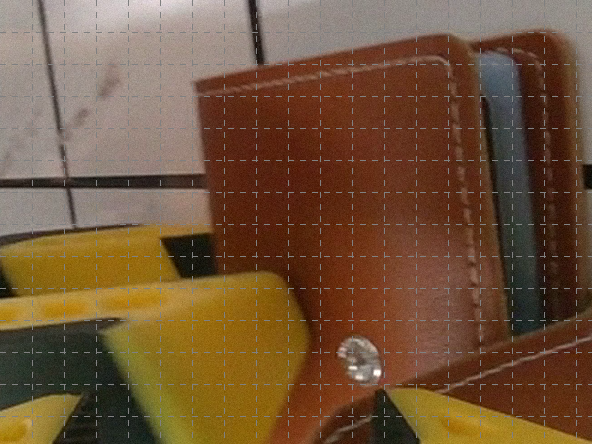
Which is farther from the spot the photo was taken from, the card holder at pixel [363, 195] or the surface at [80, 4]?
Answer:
surface at [80, 4]
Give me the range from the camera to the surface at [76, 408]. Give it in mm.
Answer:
88
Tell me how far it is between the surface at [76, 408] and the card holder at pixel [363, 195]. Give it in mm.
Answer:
59
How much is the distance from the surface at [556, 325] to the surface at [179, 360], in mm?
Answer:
56
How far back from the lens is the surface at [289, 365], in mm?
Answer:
130
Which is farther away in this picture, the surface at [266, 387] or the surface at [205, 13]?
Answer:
surface at [205, 13]
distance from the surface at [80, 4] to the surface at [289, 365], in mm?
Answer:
135
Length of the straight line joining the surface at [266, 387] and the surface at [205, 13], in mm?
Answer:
93
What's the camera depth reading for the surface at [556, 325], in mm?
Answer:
111
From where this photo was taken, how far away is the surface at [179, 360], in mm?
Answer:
109
